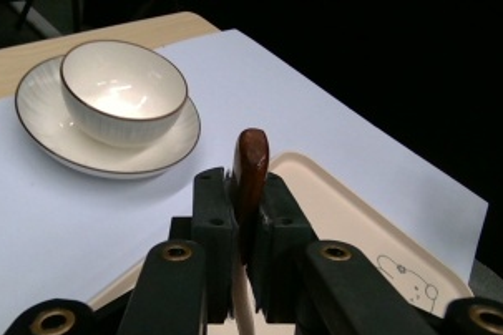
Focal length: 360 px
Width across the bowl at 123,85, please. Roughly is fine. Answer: 11 centimeters
